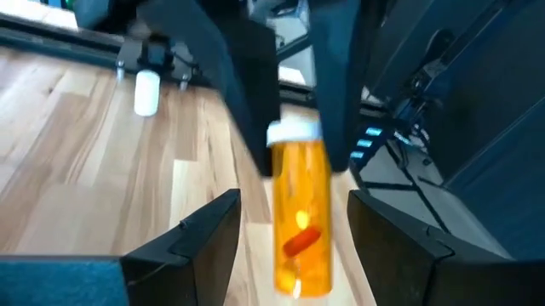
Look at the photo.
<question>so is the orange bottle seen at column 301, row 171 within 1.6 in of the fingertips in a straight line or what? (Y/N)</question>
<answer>Y</answer>
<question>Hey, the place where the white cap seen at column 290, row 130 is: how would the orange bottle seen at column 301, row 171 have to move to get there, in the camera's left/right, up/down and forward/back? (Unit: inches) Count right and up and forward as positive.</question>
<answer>-0.1, 0.6, 0.1</answer>
